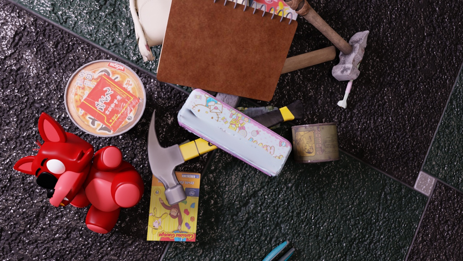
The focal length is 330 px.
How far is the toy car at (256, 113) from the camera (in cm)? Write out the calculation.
Edges: (236, 109), (277, 108)
Actual span ≈ 8.4 cm
Apparent span = √((277 − 236)² + (109 − 108)²) = 41 px
Distance = focal length × actual span / apparent span = 330 × 8.4 / 41 = 67.6 cm
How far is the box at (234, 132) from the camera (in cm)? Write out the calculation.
Edges: (184, 104), (285, 161)
Actual span ≈ 21.2 cm
Apparent span = √((285 − 184)² + (161 − 104)²) = 116 px
Distance = focal length × actual span / apparent span = 330 × 21.2 / 116 = 60.3 cm
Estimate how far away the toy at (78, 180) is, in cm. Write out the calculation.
Edges: (38, 125), (143, 192)
Actual span ≈ 21.2 cm
Apparent span = √((143 − 38)² + (192 − 125)²) = 125 px
Distance = focal length × actual span / apparent span = 330 × 21.2 / 125 = 56.0 cm
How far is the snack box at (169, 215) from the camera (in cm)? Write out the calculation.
Edges: (176, 171), (176, 241)
Actual span ≈ 13.3 cm
Apparent span = 241 − 171 = 70 px
Distance = focal length × actual span / apparent span = 330 × 13.3 / 70 = 62.7 cm
